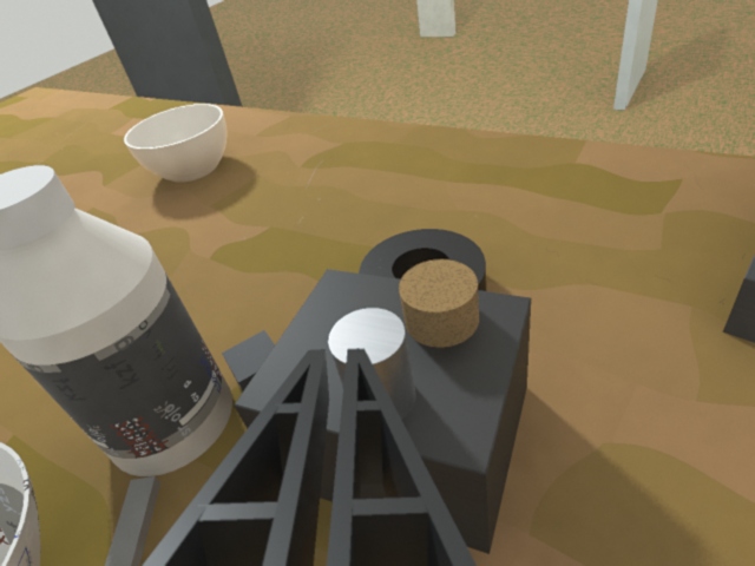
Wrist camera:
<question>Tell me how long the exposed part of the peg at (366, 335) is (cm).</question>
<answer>3</answer>
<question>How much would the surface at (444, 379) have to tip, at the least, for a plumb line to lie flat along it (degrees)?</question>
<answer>90</answer>
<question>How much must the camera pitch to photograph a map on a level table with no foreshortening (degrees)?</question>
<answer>50</answer>
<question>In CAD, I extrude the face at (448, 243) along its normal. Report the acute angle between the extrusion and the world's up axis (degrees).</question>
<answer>0</answer>
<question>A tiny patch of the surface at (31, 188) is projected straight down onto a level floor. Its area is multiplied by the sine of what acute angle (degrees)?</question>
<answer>89</answer>
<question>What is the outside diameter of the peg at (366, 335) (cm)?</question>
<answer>2</answer>
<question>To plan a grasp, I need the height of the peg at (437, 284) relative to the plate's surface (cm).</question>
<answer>2</answer>
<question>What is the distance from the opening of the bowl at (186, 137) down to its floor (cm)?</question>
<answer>3</answer>
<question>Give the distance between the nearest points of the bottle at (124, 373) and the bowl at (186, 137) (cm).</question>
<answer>20</answer>
